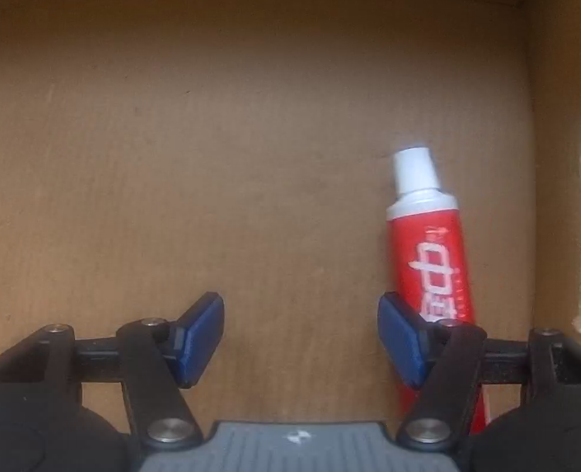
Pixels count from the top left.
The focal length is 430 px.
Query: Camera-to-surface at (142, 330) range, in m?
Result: 0.095
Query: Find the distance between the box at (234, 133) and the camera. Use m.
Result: 0.208
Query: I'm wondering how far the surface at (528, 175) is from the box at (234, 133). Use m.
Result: 0.143
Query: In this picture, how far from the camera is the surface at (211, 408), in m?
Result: 0.183
